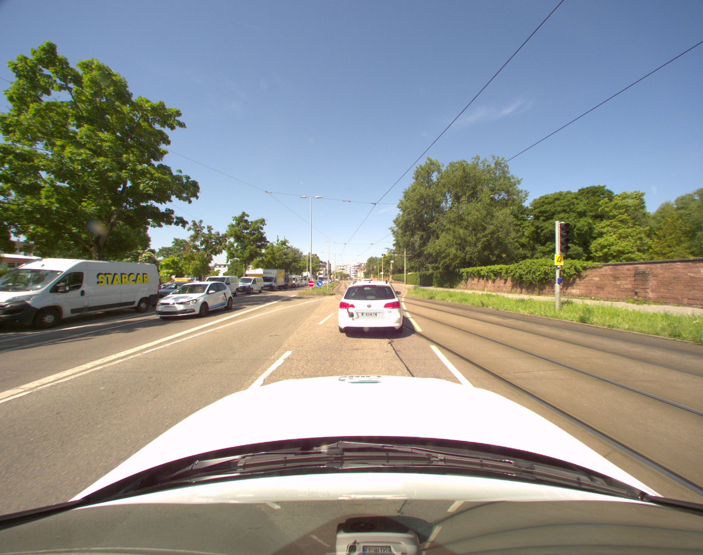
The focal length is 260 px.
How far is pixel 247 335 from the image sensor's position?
7.12m

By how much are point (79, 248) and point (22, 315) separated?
26.9 ft

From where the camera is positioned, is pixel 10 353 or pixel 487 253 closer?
pixel 10 353

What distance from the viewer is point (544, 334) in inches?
259

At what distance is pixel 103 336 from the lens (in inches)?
283

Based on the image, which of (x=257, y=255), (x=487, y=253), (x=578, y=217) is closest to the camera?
(x=487, y=253)

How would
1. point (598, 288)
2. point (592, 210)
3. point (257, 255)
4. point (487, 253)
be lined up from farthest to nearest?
point (592, 210) → point (257, 255) → point (487, 253) → point (598, 288)

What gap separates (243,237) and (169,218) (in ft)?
52.2

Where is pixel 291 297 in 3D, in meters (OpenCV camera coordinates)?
(-5.23, 1.69, 21.36)

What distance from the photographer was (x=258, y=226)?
3436cm

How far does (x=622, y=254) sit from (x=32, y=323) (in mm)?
70412

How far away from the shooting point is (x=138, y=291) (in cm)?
1285

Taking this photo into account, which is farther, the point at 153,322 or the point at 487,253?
the point at 487,253

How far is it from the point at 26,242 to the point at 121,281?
10.2m

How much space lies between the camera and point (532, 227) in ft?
189

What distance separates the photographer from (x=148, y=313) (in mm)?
12833

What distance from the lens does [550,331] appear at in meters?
7.09

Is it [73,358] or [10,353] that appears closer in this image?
[73,358]

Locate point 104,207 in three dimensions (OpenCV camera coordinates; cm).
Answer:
(-1158, -310, 1210)

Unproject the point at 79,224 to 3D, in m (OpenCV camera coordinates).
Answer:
(-12.86, -2.37, 12.22)

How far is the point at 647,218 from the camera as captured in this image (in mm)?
55454

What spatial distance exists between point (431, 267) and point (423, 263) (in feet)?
12.2

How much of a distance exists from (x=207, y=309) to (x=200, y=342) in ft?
17.6
